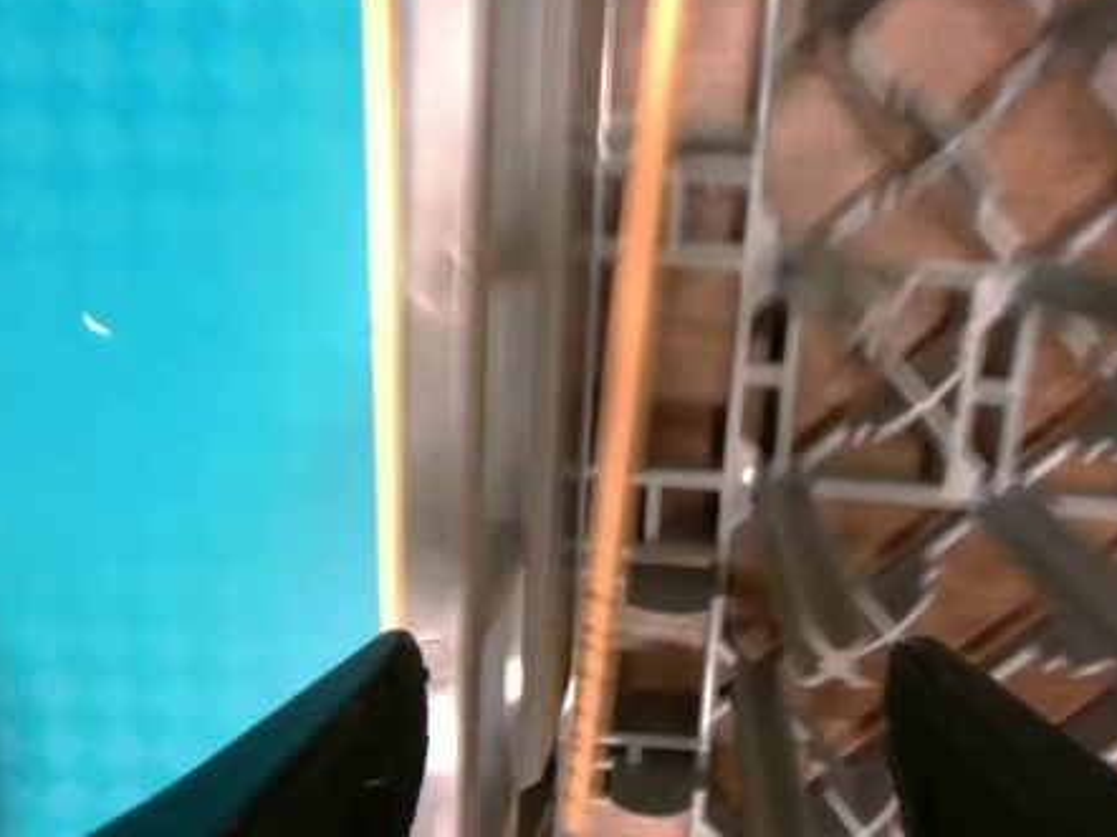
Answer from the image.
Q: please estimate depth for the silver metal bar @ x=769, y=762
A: 17.7 centimeters
